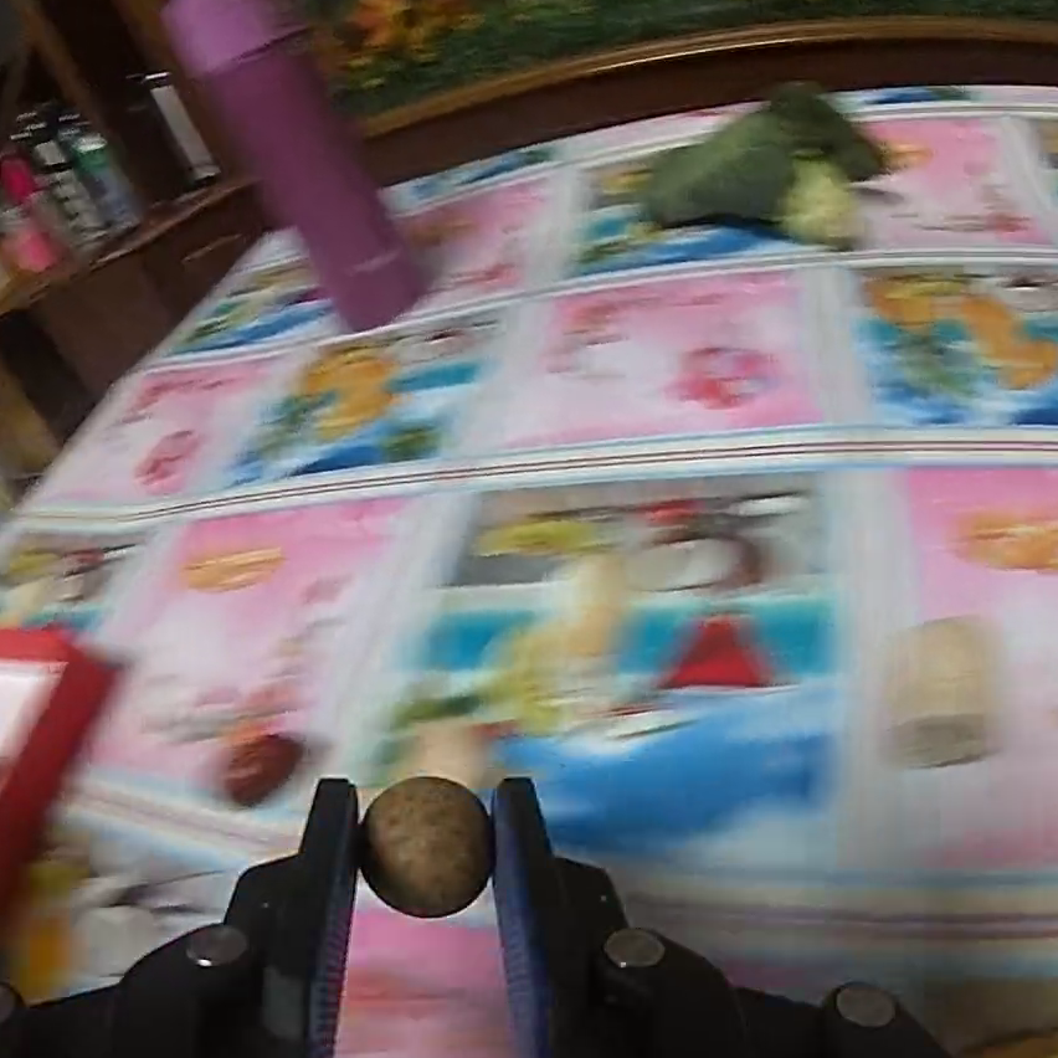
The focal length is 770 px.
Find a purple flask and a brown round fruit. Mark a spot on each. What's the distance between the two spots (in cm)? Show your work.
Purple flask: at (237, 27), depth ≈ 28.6 cm
Brown round fruit: at (424, 840), depth ≈ 10.6 cm
Difference across the image ≈ 33.1 cm
Depth difference = 28.6 − 10.6 = 18.0 cm
Distance = √(difference across the image² + depth difference²) = √(33.1² + 18.0²) = 37.7 cm
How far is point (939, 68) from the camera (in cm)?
70.1
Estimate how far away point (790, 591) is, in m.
0.19
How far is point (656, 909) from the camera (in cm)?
15.2
